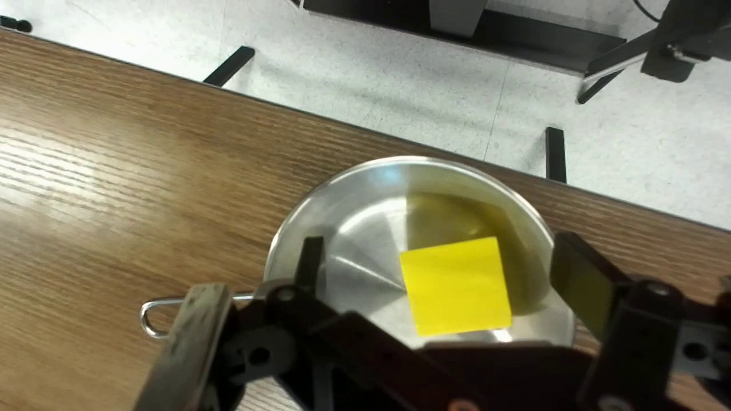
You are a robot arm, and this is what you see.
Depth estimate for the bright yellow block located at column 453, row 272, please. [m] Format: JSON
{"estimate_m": 0.178}

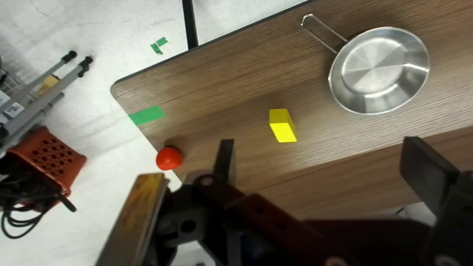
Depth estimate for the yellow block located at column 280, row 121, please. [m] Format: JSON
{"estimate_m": 0.462}

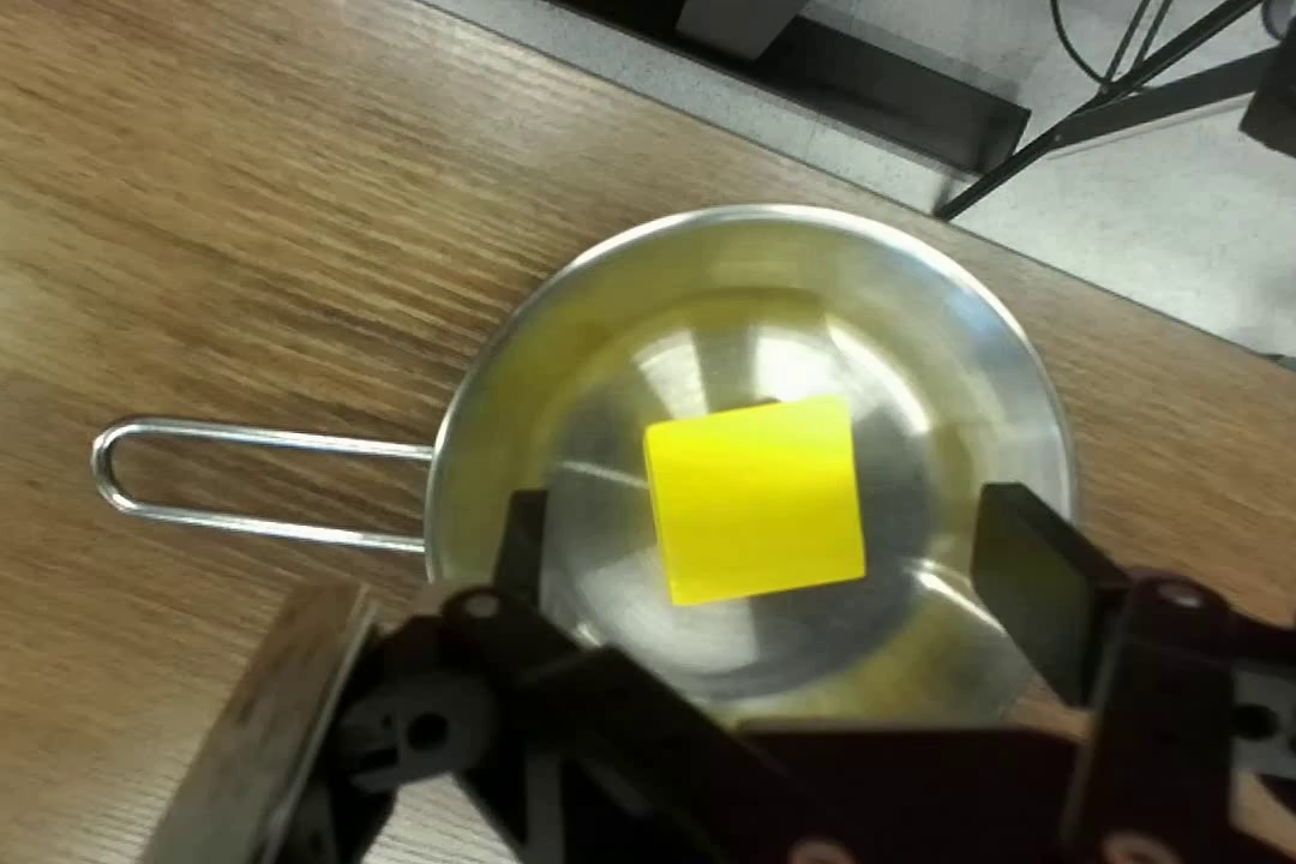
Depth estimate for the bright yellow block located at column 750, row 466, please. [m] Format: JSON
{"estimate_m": 0.179}

